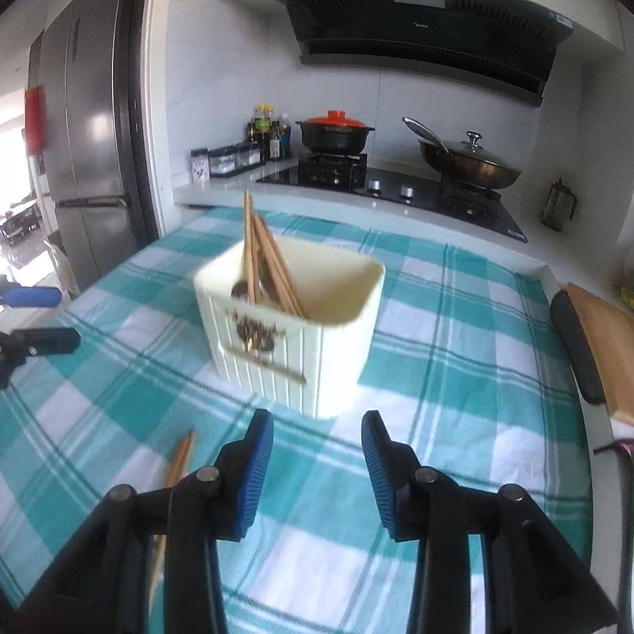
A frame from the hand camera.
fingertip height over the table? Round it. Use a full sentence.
The fingertips are 6 inches off the table.
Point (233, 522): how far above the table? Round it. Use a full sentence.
Measured up from the table, point (233, 522) is at 7 inches.
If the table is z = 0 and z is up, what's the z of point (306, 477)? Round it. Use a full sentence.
Point (306, 477) is 0 inches above the table.
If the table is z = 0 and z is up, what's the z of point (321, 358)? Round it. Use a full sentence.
Relative to the table, the height of point (321, 358) is 4 inches.
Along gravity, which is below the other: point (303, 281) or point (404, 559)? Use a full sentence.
The one that's lower is point (404, 559).
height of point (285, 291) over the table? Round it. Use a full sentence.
Point (285, 291) is 3 inches above the table.
